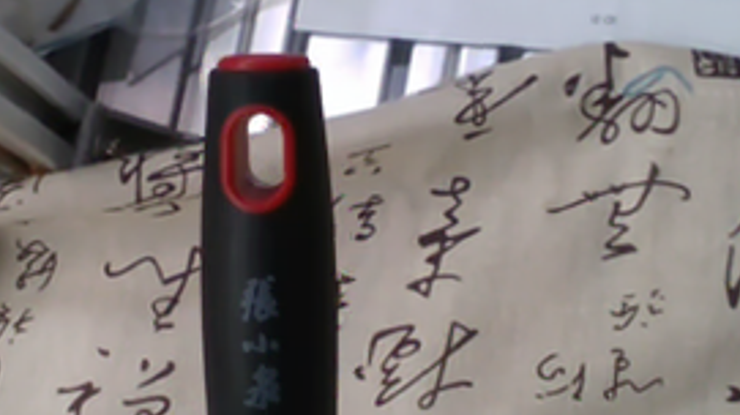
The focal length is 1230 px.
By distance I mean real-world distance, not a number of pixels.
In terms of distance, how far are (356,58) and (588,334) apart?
0.134 meters

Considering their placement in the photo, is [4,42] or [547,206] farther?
[547,206]

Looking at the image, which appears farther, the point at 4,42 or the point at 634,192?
the point at 634,192

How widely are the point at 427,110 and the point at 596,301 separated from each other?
0.282 ft

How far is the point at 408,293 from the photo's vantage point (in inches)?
16.96

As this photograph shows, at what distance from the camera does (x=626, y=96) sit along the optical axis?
43.1 cm

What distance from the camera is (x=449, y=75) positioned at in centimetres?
45.4

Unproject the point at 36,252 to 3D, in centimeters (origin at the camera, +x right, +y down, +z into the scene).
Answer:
(-12.5, 1.7, 45.8)

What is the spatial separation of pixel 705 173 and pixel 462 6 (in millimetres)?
106

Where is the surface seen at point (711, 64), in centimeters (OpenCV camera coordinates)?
(11.5, -4.8, 42.8)

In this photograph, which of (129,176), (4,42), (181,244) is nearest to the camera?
(4,42)

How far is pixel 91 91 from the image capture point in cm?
47.7

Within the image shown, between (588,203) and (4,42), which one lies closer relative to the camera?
(4,42)

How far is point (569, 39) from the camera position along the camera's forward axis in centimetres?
44.9

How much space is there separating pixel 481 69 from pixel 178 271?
0.429 feet

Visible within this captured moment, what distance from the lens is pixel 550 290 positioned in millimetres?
422

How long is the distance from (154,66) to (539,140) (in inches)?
5.97

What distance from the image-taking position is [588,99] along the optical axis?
43.2cm

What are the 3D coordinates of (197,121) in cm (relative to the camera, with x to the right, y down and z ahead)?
(-6.6, -3.3, 47.0)

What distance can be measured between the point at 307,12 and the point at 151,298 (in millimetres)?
124

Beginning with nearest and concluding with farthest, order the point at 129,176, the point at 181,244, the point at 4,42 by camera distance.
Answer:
the point at 4,42 < the point at 129,176 < the point at 181,244

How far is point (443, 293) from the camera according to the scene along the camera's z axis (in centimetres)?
42.8

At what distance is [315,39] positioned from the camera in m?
0.466
